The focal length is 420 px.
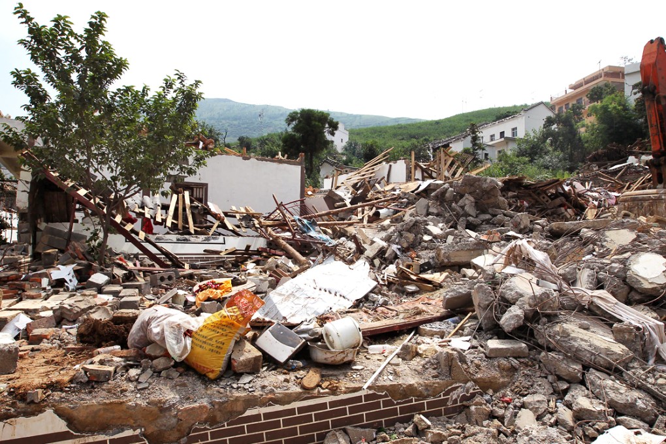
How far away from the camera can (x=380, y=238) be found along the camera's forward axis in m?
9.95

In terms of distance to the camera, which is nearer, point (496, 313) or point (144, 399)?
point (144, 399)

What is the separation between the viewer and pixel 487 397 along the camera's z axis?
4.00 metres

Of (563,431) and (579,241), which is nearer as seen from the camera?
(563,431)

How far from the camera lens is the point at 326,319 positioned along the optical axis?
17.6ft

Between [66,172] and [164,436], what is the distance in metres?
6.36

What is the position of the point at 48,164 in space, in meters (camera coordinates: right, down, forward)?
(-5.59, -1.14, 8.18)

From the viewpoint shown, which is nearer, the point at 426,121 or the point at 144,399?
the point at 144,399

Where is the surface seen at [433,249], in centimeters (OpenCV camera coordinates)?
(218, 59, 904)

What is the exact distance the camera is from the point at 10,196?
14531 millimetres

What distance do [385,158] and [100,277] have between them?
1579 cm

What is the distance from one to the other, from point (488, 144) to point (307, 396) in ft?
141

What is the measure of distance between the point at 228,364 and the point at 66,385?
1348mm

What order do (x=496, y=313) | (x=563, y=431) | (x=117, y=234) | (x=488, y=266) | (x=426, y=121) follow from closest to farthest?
(x=563, y=431), (x=496, y=313), (x=488, y=266), (x=117, y=234), (x=426, y=121)

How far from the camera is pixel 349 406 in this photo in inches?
151

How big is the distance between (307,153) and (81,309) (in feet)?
91.6

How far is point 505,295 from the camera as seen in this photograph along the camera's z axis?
15.1 ft

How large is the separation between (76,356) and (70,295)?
3.50 metres

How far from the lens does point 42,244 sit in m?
9.26

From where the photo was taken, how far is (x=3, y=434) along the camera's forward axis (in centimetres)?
330

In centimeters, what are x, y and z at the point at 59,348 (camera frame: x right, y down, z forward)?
(-306, 141, 465)

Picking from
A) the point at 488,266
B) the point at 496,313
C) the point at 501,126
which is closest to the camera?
the point at 496,313

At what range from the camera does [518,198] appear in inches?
479
